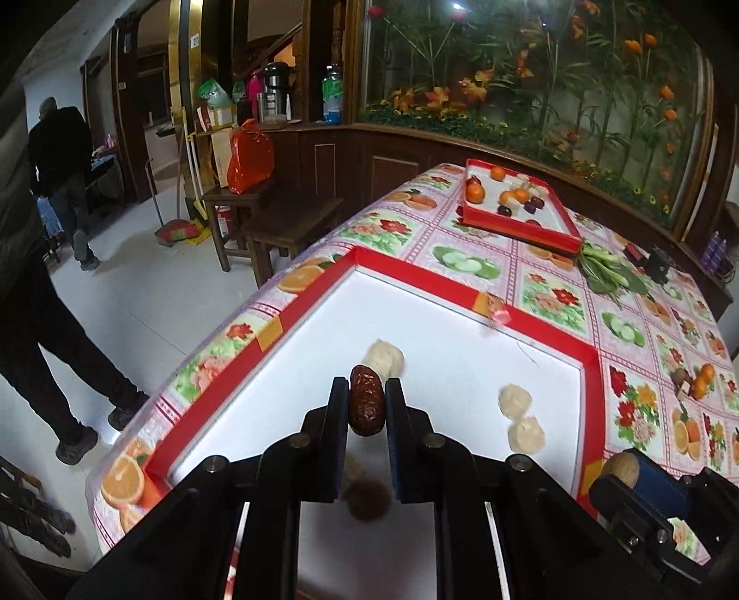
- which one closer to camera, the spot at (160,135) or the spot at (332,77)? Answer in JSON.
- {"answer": "spot at (332,77)"}
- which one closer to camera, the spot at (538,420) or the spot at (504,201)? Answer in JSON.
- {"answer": "spot at (538,420)"}
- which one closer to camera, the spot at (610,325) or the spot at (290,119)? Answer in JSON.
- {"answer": "spot at (610,325)"}
